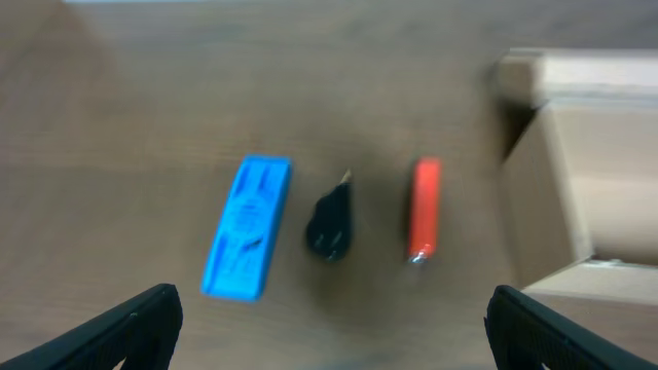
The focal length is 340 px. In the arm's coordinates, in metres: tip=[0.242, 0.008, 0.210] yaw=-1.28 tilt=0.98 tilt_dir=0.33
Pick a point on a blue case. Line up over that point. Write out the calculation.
Blue case: at (245, 236)
Where the gripper would land: (345, 353)
Gap right in the picture ≈ -0.093 m
Gap up in the picture ≈ 0.097 m
Picture right, in the arm's axes = (cos(yaw), sin(yaw)) = (cos(-1.28), sin(-1.28)) = (0.287, -0.958)
Picture up, in the arm's axes = (-sin(yaw), cos(yaw)) = (0.958, 0.287)
Move = gap right × picture right + gap up × picture up = -0.093 × (0.287, -0.958) + 0.097 × (0.958, 0.287) = (0.066, 0.117) m
Target = tip + move = (0.242, 0.008) + (0.066, 0.117) = (0.308, 0.125) m
Distance to move = √(0.066² + 0.117²) = 0.134 m
Already lined up (within 0.02 m)? 0.134 ≥ 0.02, so no
